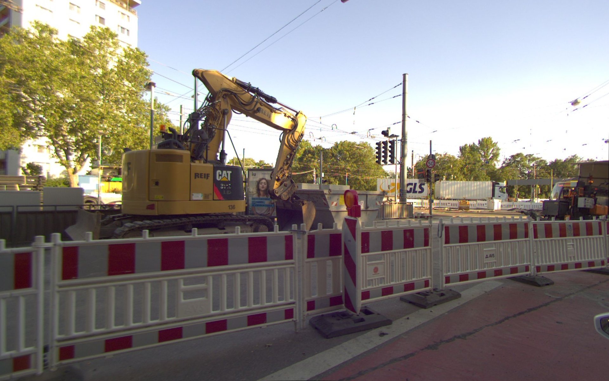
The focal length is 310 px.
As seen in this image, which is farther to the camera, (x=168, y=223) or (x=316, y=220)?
(x=316, y=220)

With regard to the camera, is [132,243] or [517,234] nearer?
[517,234]

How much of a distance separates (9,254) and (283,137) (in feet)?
23.0

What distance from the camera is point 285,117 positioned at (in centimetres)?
989

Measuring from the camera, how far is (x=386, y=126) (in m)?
19.3

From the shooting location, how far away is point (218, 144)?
8921 mm

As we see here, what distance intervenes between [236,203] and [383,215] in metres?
11.8

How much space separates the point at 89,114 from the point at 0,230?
1087 inches

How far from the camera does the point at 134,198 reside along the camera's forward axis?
6.67 m

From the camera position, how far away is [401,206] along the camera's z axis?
17.9 m

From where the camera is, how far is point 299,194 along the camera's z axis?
1173 cm

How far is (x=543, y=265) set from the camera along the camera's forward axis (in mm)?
5650

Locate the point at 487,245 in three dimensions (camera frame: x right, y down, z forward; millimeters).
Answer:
(4995, 1413, 8649)

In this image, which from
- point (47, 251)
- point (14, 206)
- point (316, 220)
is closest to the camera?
point (47, 251)

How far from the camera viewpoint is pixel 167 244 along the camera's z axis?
22.1 ft

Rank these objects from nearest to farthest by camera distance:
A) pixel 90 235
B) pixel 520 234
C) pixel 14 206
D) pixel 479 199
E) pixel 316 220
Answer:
1. pixel 520 234
2. pixel 90 235
3. pixel 14 206
4. pixel 316 220
5. pixel 479 199

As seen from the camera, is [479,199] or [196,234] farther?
[479,199]

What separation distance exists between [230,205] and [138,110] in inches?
1283

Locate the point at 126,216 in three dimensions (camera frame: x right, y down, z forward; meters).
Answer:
(-3.92, 0.49, 6.78)

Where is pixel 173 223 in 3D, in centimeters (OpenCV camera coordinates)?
(-305, 68, 713)

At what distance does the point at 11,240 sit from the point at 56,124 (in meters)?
34.6

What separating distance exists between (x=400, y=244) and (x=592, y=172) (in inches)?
853

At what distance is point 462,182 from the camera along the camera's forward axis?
46332 mm
